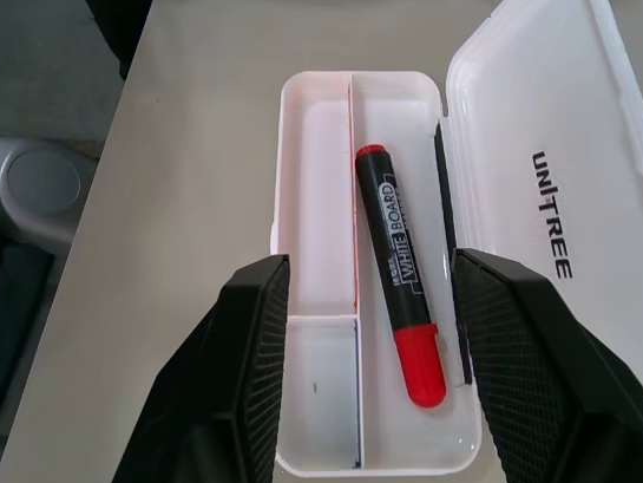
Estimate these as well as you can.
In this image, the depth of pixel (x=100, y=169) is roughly 10 inches.
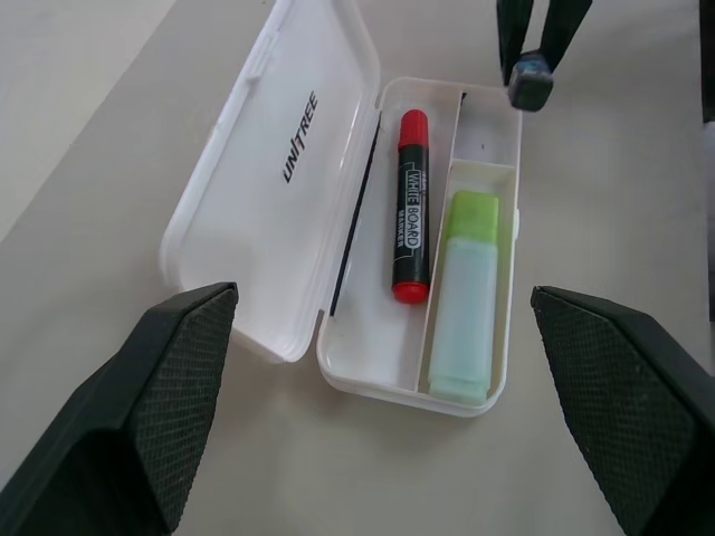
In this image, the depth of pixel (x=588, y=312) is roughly 3 inches.
